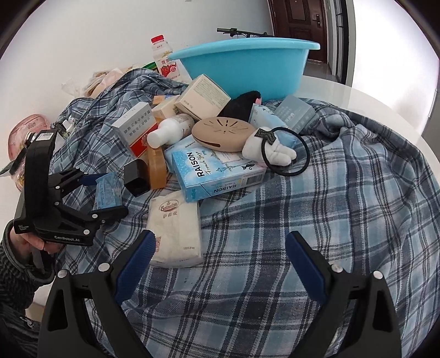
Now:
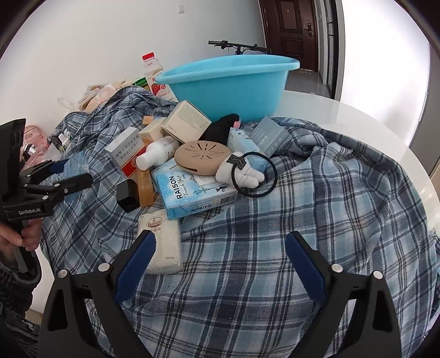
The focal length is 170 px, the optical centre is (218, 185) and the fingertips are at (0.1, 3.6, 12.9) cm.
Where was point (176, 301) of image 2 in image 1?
[197, 301]
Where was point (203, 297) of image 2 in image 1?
[229, 295]
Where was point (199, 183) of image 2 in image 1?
[222, 160]
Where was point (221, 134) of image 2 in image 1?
[242, 110]
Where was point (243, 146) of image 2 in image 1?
[269, 121]
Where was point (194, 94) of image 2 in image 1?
[211, 70]
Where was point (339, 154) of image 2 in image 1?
[365, 137]
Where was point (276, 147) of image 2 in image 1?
[302, 126]
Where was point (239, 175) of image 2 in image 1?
[269, 151]
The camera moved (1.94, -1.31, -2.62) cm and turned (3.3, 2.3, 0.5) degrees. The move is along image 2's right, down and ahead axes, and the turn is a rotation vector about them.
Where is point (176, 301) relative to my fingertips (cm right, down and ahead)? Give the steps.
Match in image 1: (197, 301)
Lens distortion: too large to triangulate
Depth ~ 12.9 cm
Right of the camera ~ -4.0 cm
Down from the camera ~ 11.1 cm
Offset = (right, down, depth) - fingertips = (-4.0, 11.1, 12.9) - (0.1, 3.6, 12.9) = (-4.1, 7.5, 0.0) cm
Between the fingers? no
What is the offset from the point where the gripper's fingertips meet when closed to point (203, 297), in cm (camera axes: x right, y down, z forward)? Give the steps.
Match in image 1: (229, 295)
Lens distortion: too large to triangulate
Depth ~ 13.4 cm
Right of the camera ~ -1.5 cm
Down from the camera ~ 10.7 cm
Offset = (right, down, depth) - fingertips = (-1.5, 10.7, 13.4) - (0.1, 3.6, 12.9) = (-1.6, 7.1, 0.5) cm
Between the fingers? no
